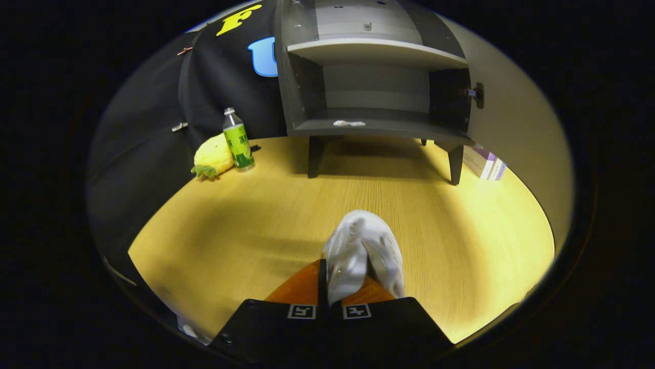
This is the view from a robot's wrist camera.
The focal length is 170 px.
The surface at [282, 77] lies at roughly 223 millimeters from the camera.
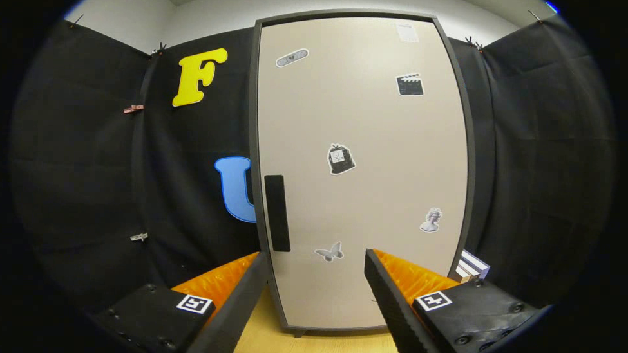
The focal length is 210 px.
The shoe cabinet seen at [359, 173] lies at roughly 326 millimeters from the camera.
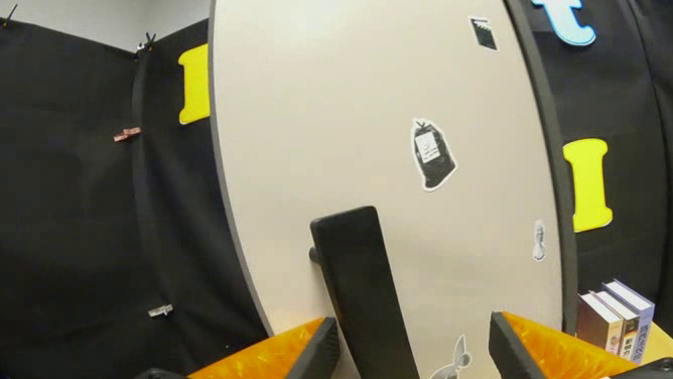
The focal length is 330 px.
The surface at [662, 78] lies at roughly 593 millimeters from the camera.
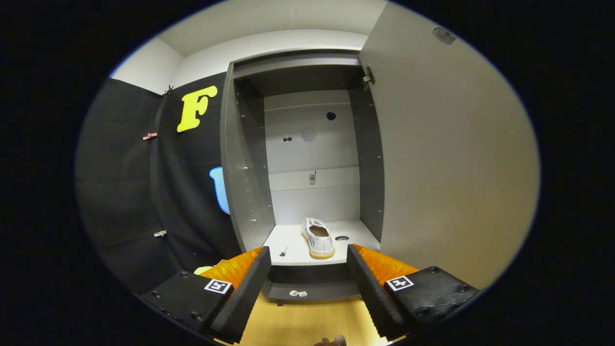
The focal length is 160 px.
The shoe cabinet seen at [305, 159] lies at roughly 597 millimeters from the camera.
